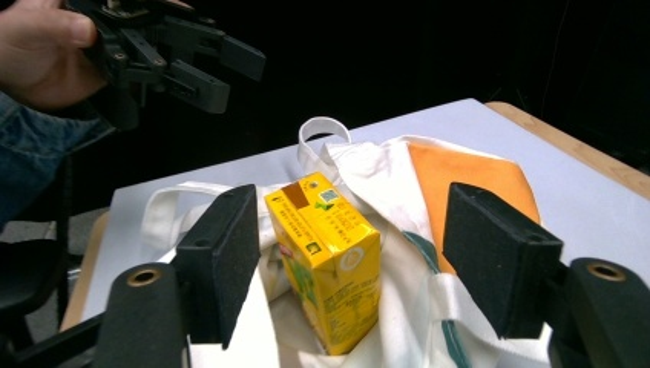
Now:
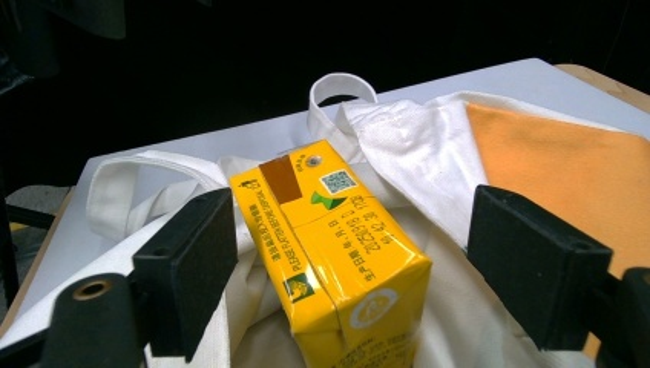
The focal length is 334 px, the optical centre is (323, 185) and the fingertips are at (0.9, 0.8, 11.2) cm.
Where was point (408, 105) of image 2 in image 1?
[370, 145]
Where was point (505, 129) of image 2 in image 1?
[433, 160]
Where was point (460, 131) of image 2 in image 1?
[404, 161]
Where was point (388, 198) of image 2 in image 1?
[360, 208]
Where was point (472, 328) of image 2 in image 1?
[414, 284]
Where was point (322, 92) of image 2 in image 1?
[308, 132]
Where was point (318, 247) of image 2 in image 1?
[321, 229]
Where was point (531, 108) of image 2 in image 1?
[449, 145]
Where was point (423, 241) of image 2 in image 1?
[384, 232]
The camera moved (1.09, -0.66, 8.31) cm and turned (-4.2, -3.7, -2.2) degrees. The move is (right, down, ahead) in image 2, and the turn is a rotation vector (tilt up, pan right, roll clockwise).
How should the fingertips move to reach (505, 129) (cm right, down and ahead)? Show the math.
Match in image 1: (433, 160)
Lens distortion: small
Without the rotation = (433, 160) rotated by (4.2, 3.7, 2.2) degrees = (460, 139)
Disparity in x = 460 − 505 = -45 px
Pixels from centre = 460 − 323 = 137 px
Depth = (focal length × move right − pixels from centre × move ahead) ÷ disparity = (334 × 1.09 − 137 × 8.31) ÷ (-45) = (364.06 − 1138.47) ÷ (-45) = -774.41 ÷ (-45) = 17.2 cm
Right of the camera = (x − centre x) × depth ÷ focal length = (505 − 323) × 17.2 ÷ 334 = 9.4 cm
Down from the camera = (y − centre y) × depth ÷ focal length = (129 − 185) × 17.2 ÷ 334 = -2.9 cm
Offset = (right, down, depth) − fingertips = (9.4, -2.9, 17.2) − (0.9, 0.8, 11.2) = (8.5, -3.7, 6.0) cm
If I closed now, would that point be between the fingertips? no
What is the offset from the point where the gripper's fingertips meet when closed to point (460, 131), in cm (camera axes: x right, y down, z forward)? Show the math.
Match in image 1: (404, 161)
Lens distortion: small
Without the rotation = (404, 161) rotated by (4.2, 3.7, 2.2) degrees = (429, 139)
Disparity in x = 429 − 460 = -31 px
Pixels from centre = 429 − 323 = 106 px
Depth = (focal length × move right − pixels from centre × move ahead) ÷ disparity = (334 × 1.09 − 106 × 8.31) ÷ (-31) = (364.06 − 880.86) ÷ (-31) = -516.8 ÷ (-31) = 16.7 cm
Right of the camera = (x − centre x) × depth ÷ focal length = (460 − 323) × 16.7 ÷ 334 = 6.9 cm
Down from the camera = (y − centre y) × depth ÷ focal length = (131 − 185) × 16.7 ÷ 334 = -2.7 cm
Offset = (right, down, depth) − fingertips = (6.9, -2.7, 16.7) − (0.9, 0.8, 11.2) = (6.0, -3.5, 5.5) cm
If I closed now, would that point be between the fingertips? no
